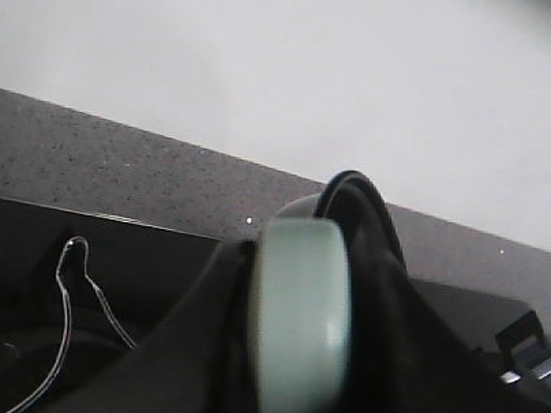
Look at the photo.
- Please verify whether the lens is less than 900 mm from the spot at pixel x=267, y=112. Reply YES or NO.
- YES.
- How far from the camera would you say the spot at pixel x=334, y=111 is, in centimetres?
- It's roughly 59.1 cm from the lens.
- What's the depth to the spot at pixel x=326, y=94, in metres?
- 0.570 m, roughly.
